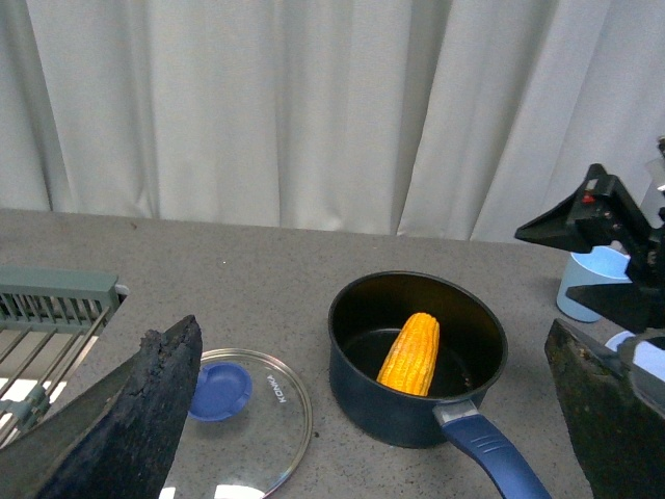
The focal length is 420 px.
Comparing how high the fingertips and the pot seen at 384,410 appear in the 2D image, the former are higher.
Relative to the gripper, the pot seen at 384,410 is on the right.
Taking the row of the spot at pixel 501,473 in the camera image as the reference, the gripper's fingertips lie above it.
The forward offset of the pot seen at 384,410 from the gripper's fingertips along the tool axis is 16 centimetres.
